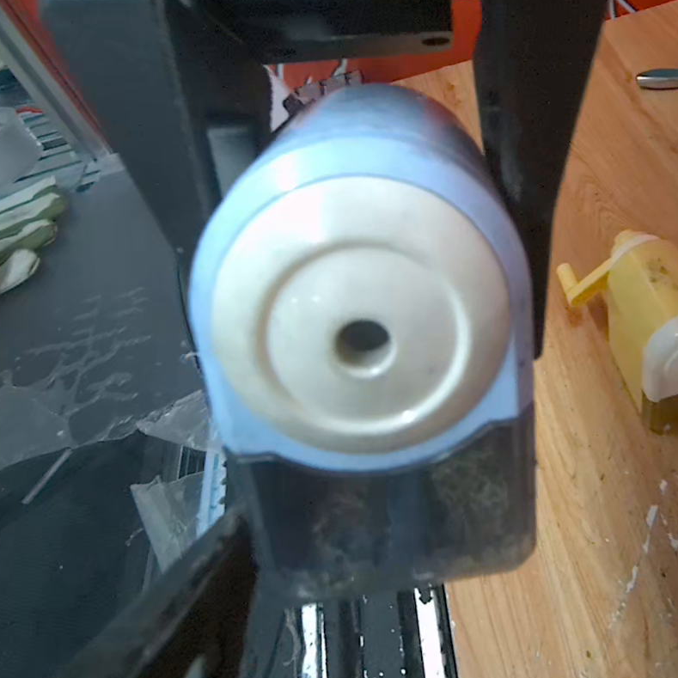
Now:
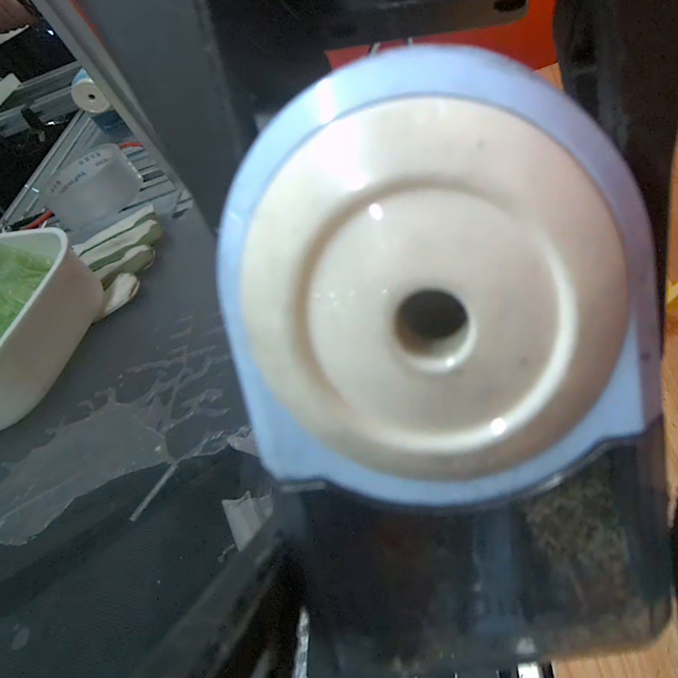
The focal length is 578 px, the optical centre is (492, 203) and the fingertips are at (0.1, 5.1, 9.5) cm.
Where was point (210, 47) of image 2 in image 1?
[178, 102]
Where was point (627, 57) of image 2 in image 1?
[522, 131]
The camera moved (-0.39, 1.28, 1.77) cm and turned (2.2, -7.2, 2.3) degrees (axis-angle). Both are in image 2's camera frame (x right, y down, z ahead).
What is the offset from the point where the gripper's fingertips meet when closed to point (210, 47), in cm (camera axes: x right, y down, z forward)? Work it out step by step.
Same point in image 1: (178, 102)
Lens distortion: small
With the camera's turn undone = (178, 102) rotated by (-2.2, 7.2, -2.3) degrees = (265, 140)
Parallax in y = 140 - 47 = 93 px
Pixels from centre = 140 - 203 = -63 px
Depth = (focal length * move down - pixels from centre * move ahead) / parallax = (578 * 1.28 - (-63) * 1.77) / 93 = (739.84 - (-111.51)) / 93 = 851.35 / 93 = 9.2 cm
Right of the camera: about -4.5 cm
Down from the camera: about -2.3 cm
Offset = (right, down, depth) - fingertips = (-4.5, -2.3, 9.2) - (0.1, 5.1, 9.5) = (-4.6, -7.4, -0.3) cm
Would closing now pinch that exact spot? no
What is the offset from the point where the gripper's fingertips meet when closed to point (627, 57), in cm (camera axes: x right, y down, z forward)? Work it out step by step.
Same point in image 1: (522, 131)
Lens distortion: small
With the camera's turn undone = (522, 131) rotated by (-2.2, 7.2, -2.3) degrees = (593, 150)
Parallax in y = 150 - 57 = 93 px
Pixels from centre = 150 - 203 = -53 px
Depth = (focal length * move down - pixels from centre * move ahead) / parallax = (578 * 1.28 - (-53) * 1.77) / 93 = (739.84 - (-93.81)) / 93 = 833.65 / 93 = 9.0 cm
Right of the camera: about 2.1 cm
Down from the camera: about -2.1 cm
Offset = (right, down, depth) - fingertips = (2.1, -2.1, 9.0) - (0.1, 5.1, 9.5) = (2.0, -7.2, -0.5) cm
Would closing now pinch that exact spot? no
